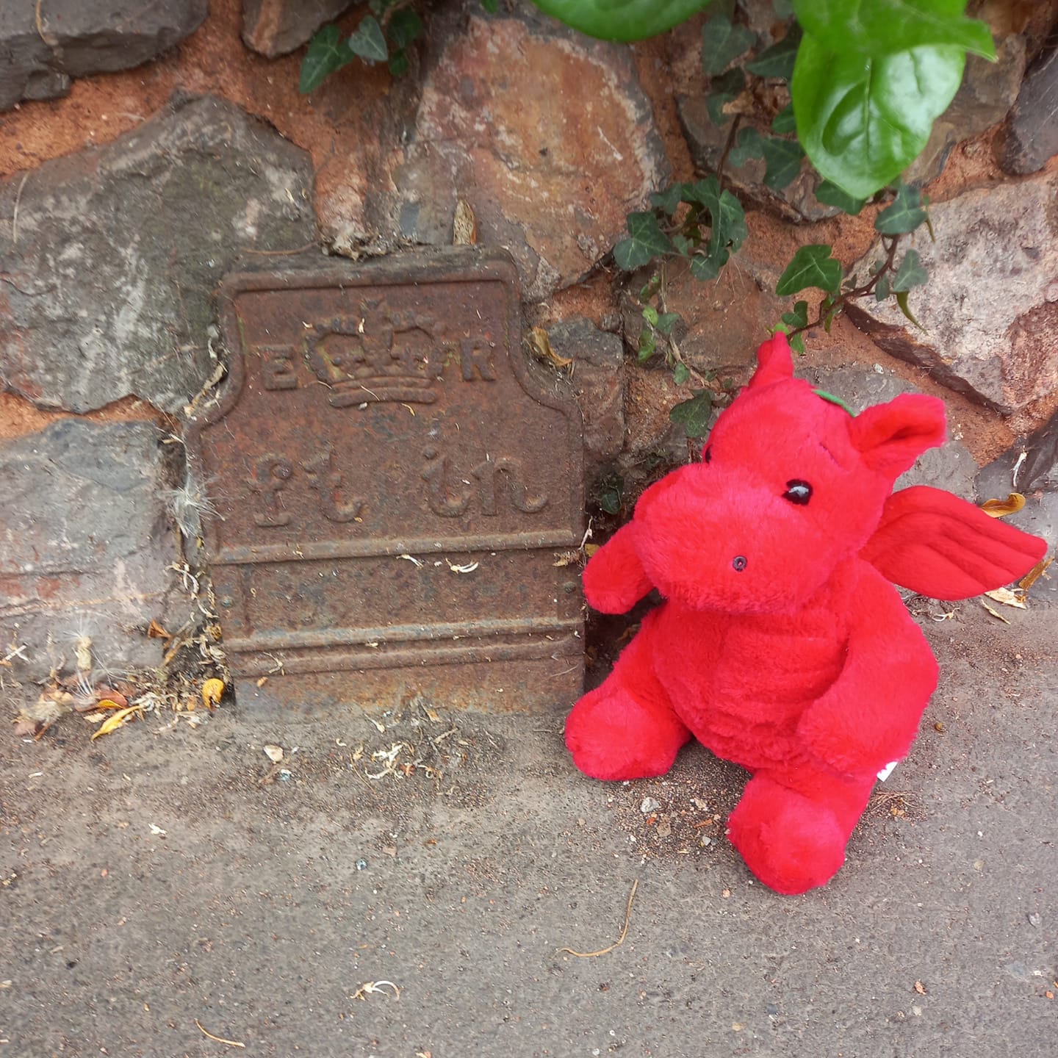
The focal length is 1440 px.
From this vantage point, how far off is the rusty cast iron marker plate? Report lengths in meters. Number only. -> 0.721
Along the viewing direction, how far away is the plush toy's wing? Report lengths in meters. Number only. -> 0.658
At what distance from the camera does the plush toy's arm @ (872,682) appear? Report lengths in meters. Number only. -> 0.623
Report the depth value at the plush toy's foot @ (787,836). Report lengths in meters. Number only. -> 0.641
how far between the red plush dragon toy @ (786,613) and the plush toy's arm @ (872,682)
Report lengths in meters. Number only. -> 0.047
What distance separates the plush toy's belly from the camera? Report lengths in meters. Number only. -> 0.659
Depth-wise, which is further back, pixel (861,27) or pixel (617,397)? -> pixel (617,397)
How far does the camera sit from the red plush dragon toy? Report lengths in meters. Number only. -> 0.637
